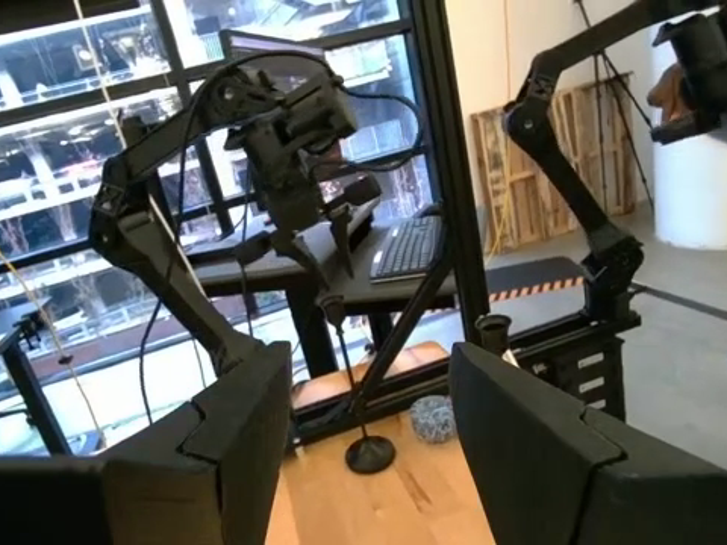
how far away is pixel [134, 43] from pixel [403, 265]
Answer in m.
2.85 m

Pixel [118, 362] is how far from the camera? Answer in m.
3.17 m

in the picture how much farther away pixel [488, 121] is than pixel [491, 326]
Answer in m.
3.04 m

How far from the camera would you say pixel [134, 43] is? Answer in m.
3.02 m

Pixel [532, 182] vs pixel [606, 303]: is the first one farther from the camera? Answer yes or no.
Yes

